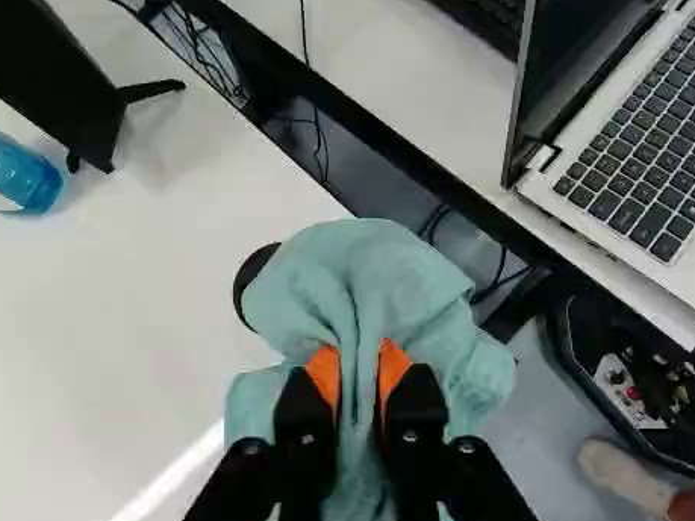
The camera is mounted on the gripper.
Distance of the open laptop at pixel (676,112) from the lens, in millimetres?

313

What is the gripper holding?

It is holding a teal cloth between its fingers.

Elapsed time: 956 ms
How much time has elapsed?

956 ms

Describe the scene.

A gripper with black and orange fingers is over a bunched teal cloth at the edge of a white table. A second white surface across a gap holds an open laptop, and a blue bottle lies on the left. Dark cables hang in the gap, and part of someone's foot or shoe shows at the lower right.

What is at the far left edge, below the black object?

It is a blue, see-through plastic bottle lying on its side.

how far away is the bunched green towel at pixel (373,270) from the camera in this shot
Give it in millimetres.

165

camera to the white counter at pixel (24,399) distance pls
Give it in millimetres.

326

